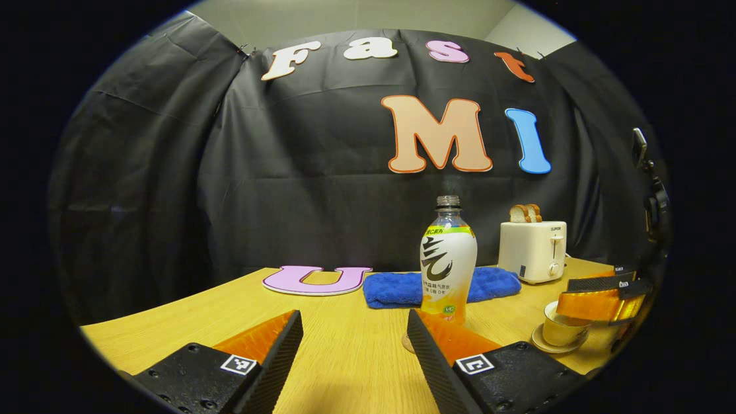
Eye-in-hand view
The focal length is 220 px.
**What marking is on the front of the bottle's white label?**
The label has a large, black, brush-style character on it.

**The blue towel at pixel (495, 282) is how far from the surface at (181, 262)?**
~88.5 centimetres

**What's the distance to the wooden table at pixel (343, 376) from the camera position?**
~15.5 centimetres

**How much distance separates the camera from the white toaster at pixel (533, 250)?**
~34.9 centimetres

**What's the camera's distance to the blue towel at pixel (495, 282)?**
~34.5 centimetres

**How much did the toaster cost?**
The photo doesn't show what the toaster cost, so I can't tell.

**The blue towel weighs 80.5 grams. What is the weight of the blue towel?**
80.5 grams

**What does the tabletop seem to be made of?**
Light-coloured wood

